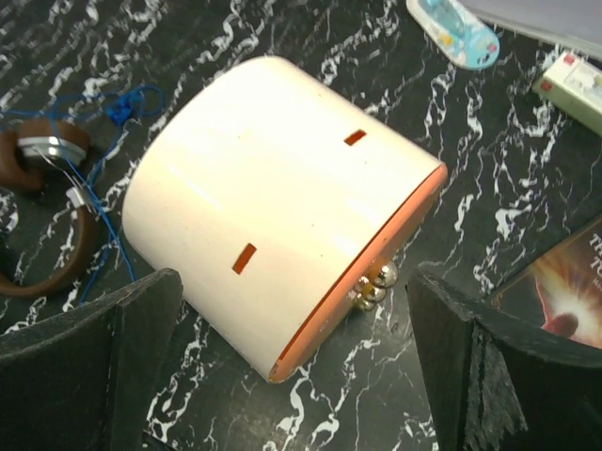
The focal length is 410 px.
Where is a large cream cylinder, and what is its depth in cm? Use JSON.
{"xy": [283, 192], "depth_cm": 26.5}
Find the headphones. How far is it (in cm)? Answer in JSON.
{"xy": [47, 145], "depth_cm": 49.7}
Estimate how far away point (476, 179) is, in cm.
53.1
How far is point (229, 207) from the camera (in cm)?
26.9
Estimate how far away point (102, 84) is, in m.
0.596
